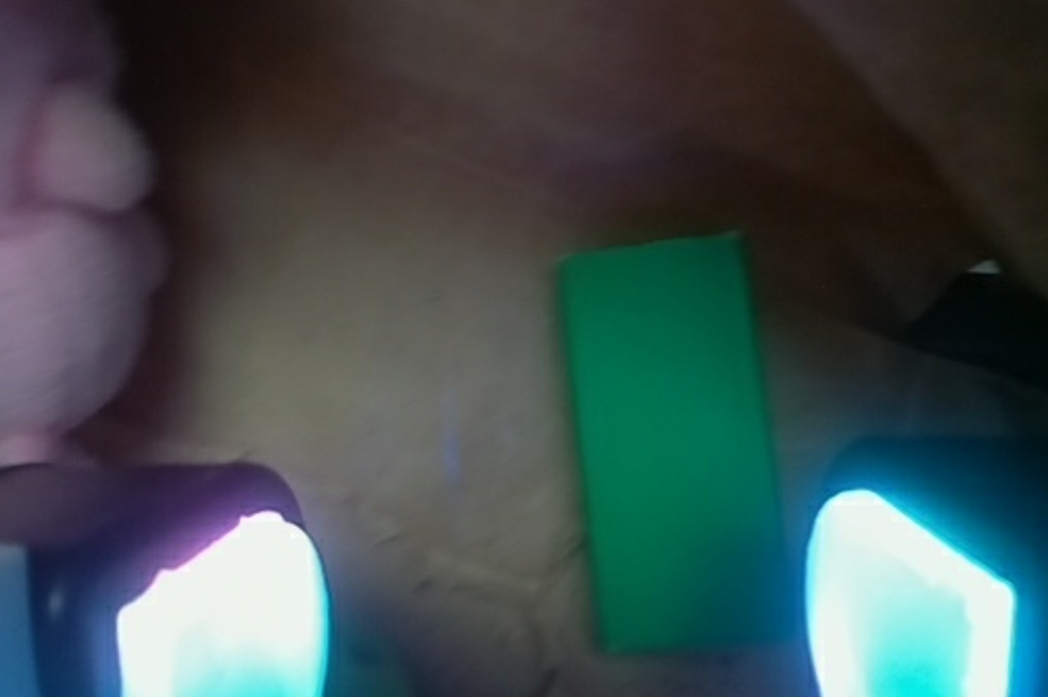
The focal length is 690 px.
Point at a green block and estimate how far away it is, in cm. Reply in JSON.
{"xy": [667, 445], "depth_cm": 10.2}
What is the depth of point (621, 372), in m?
0.104
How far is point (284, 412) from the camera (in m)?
0.110
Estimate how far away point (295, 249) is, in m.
0.114
